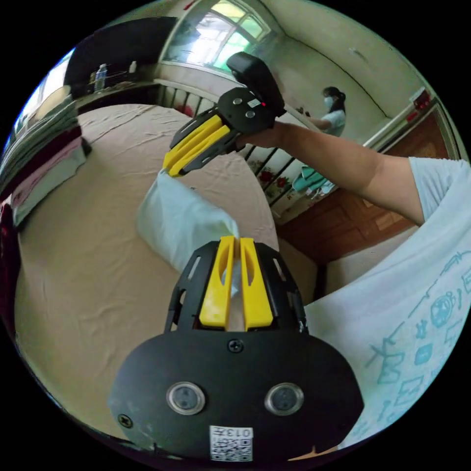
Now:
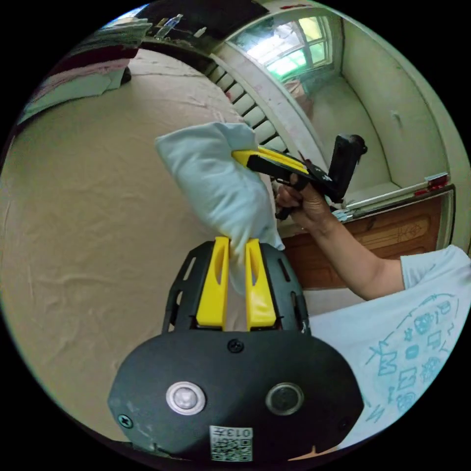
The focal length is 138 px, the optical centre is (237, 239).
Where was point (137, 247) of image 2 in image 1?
[143, 272]
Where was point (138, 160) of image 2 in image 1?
[124, 211]
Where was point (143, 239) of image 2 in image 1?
[145, 265]
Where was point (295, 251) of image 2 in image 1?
[316, 223]
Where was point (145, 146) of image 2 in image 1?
[126, 197]
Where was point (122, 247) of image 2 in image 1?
[133, 275]
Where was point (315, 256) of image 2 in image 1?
[340, 220]
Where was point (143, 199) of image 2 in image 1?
[137, 237]
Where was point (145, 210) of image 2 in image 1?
[141, 244]
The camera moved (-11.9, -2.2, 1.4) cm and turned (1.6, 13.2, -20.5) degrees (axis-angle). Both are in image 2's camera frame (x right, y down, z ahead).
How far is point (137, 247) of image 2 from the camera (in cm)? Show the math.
Match in image 1: (143, 272)
Lens distortion: too large to triangulate
Estimated depth ~ 20.0 cm
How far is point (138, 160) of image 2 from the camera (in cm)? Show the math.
Match in image 1: (124, 211)
Lens distortion: too large to triangulate
Estimated depth ~ 21.3 cm
